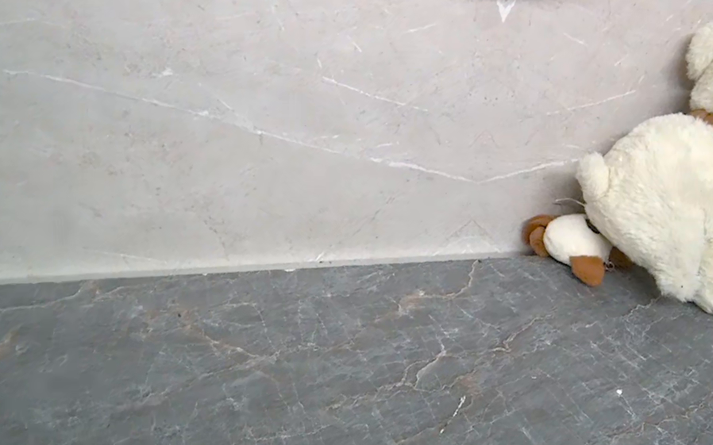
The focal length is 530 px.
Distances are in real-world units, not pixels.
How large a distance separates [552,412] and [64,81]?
0.391 m

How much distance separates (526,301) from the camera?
427mm

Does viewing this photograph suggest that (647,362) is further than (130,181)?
No

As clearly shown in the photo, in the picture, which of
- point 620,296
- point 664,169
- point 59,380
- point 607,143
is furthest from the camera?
point 607,143

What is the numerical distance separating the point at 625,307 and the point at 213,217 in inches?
13.83

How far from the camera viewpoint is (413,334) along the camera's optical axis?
1.280ft

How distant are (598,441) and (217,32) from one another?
14.30 inches

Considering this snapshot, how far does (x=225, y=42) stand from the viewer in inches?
15.86

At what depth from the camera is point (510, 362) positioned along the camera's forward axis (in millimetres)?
366

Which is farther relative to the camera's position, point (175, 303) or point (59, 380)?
point (175, 303)

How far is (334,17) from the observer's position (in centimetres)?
40.3

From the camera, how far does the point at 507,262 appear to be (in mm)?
474

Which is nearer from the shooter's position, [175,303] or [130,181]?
[175,303]

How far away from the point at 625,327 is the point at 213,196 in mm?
348

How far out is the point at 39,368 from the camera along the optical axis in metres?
0.359

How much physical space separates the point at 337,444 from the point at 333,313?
0.112 meters

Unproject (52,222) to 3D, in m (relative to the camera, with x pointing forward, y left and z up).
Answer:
(0.449, 0.228, 0.000)

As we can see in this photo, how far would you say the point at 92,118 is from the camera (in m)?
0.416

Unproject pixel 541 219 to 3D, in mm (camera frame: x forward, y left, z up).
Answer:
(498, -181, 3)

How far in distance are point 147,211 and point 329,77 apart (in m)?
0.177

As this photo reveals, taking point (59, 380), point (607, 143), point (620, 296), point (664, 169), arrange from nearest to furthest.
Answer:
point (59, 380)
point (664, 169)
point (620, 296)
point (607, 143)

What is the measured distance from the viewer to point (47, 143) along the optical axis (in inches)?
16.58

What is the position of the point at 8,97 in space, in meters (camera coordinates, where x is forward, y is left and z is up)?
(0.403, 0.233, 0.080)
